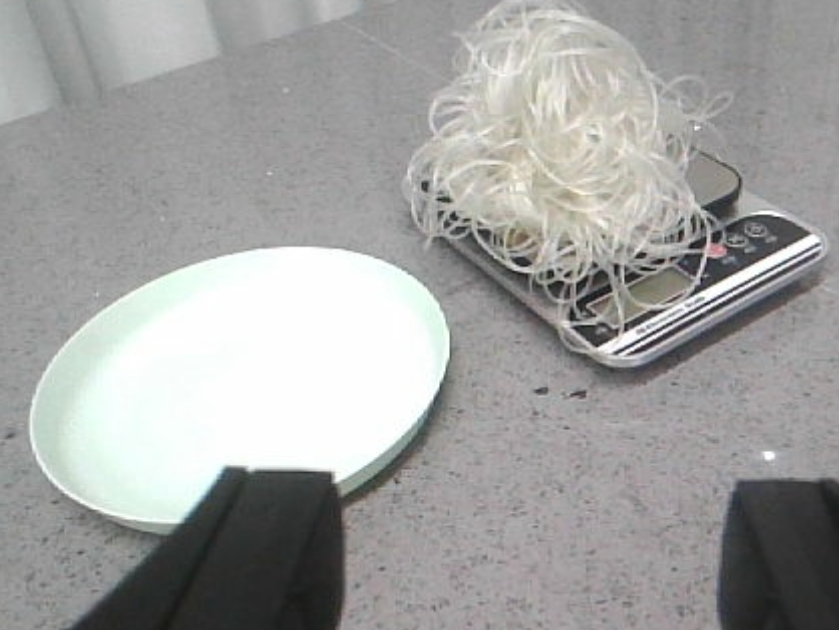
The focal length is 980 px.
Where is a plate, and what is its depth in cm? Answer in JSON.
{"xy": [271, 356], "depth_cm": 47.3}
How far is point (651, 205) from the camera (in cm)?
46.4
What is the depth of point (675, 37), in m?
0.757
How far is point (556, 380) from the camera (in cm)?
45.5
